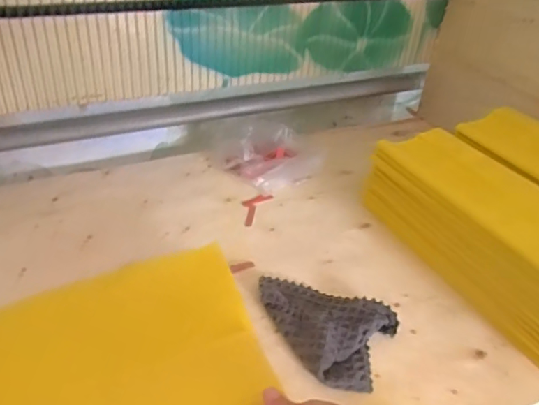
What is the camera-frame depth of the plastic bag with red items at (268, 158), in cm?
82.2
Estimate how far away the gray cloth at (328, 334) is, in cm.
57.0
